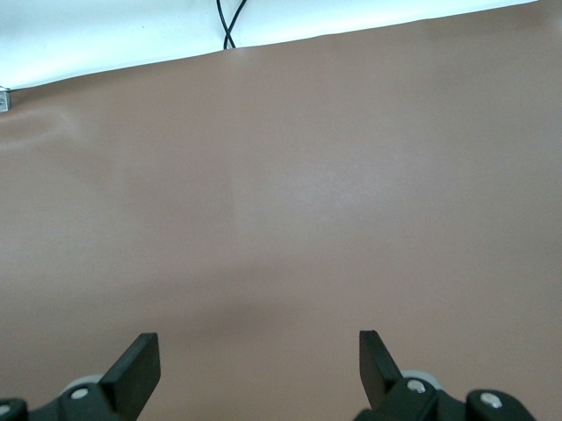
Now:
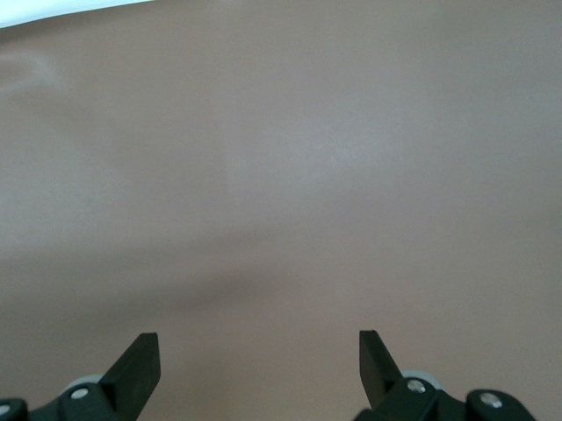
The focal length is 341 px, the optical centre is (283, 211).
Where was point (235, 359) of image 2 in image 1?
[241, 408]
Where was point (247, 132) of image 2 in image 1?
[255, 179]
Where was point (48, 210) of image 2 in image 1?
[61, 254]
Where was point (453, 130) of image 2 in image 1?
[454, 175]
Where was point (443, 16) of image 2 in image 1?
[439, 71]
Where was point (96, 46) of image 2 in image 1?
[115, 101]
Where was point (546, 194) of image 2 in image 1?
[551, 237]
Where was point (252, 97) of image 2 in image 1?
[260, 146]
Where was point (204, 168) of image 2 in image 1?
[213, 214]
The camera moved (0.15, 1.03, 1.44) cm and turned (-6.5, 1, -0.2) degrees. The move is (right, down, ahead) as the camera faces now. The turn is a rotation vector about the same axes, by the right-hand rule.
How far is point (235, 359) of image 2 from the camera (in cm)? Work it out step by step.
In image 1: (241, 408)
Lens distortion: small
With the camera's turn undone = (241, 408) rotated by (6.5, -1, 0.2) degrees = (237, 360)
Disparity in x = 237 - 235 = 2 px, too small to triangulate
Depth by eye ≈ 65.6 cm
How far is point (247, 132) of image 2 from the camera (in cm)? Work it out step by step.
In image 1: (255, 179)
Lens distortion: small
With the camera's turn undone = (255, 179) rotated by (6.5, -1, 0.2) degrees = (249, 139)
Disparity in y = 139 - 132 = 7 px, too small to triangulate
Depth by eye ≈ 62.6 cm
